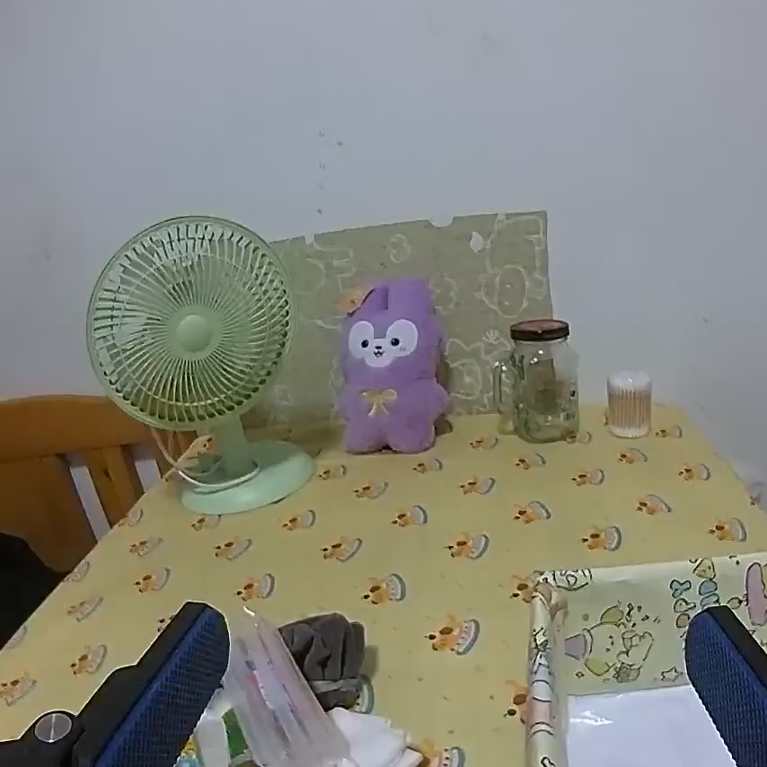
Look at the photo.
**Question:** Tell me the distance from the camera to the green fan.
**Answer:** Approx. 45.8 cm.

**Question:** Determine whether the purple plush is narrower than 21 cm.
**Answer:** Yes.

**Question:** What's the physical length of the purple plush?
**Answer:** Approx. 22.1 cm.

**Question:** From the camera, how far is the purple plush?
**Answer:** Approx. 66.5 cm.

